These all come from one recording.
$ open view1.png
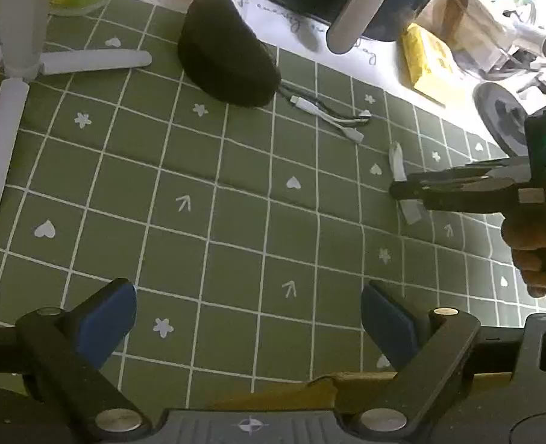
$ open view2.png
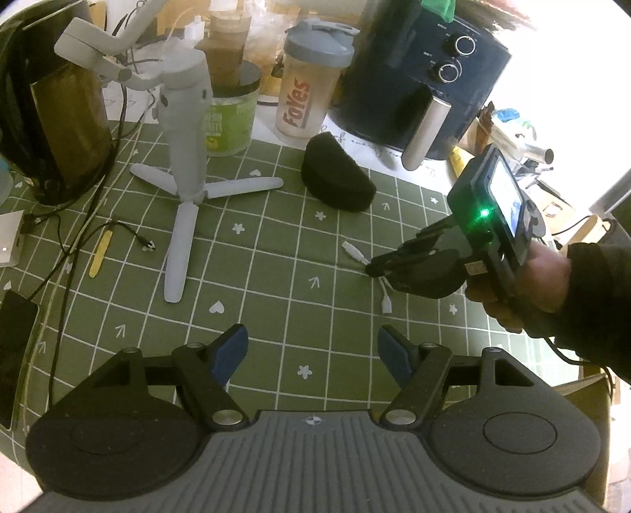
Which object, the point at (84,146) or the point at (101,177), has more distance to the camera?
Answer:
point at (101,177)
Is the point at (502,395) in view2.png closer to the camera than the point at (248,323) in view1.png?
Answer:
Yes.
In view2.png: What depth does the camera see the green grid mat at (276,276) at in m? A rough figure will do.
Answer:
0.32
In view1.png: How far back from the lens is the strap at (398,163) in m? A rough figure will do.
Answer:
0.48
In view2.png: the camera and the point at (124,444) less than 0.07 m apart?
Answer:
Yes.
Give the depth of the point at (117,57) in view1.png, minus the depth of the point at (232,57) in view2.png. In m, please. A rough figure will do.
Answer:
0.11
